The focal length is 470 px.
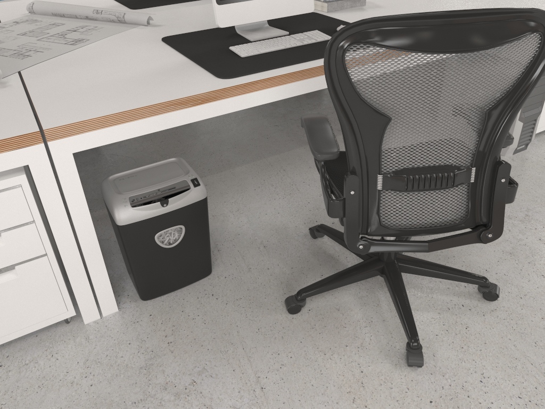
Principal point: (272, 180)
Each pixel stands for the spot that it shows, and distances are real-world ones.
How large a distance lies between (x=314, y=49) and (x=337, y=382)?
124 cm

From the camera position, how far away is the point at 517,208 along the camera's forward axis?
2.24 meters

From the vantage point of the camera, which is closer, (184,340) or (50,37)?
(184,340)

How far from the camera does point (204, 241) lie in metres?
1.81

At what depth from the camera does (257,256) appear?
202cm

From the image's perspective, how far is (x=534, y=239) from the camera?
6.72 feet

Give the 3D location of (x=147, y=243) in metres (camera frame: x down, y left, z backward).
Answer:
(0.22, 0.44, -1.67)

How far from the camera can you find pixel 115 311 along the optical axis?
177cm

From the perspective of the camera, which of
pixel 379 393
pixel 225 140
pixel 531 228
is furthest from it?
pixel 225 140

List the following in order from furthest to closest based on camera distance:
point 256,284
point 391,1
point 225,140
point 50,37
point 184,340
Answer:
point 225,140
point 391,1
point 50,37
point 256,284
point 184,340

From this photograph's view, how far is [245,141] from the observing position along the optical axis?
295cm

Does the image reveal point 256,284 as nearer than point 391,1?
Yes

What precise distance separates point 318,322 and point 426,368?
387 millimetres

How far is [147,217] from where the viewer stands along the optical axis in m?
1.62

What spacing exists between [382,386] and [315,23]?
1617 millimetres

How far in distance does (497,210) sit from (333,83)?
0.63 meters

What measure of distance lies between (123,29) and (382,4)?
1.39 metres

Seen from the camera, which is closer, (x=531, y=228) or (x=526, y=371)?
(x=526, y=371)

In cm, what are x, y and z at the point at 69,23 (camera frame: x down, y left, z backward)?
(-84, 108, -250)

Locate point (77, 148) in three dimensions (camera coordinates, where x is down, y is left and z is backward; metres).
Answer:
(-0.10, 0.59, -1.43)

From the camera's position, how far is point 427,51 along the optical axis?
1.09 meters

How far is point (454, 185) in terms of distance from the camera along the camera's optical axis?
1.32m

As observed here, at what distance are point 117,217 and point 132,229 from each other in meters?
0.07
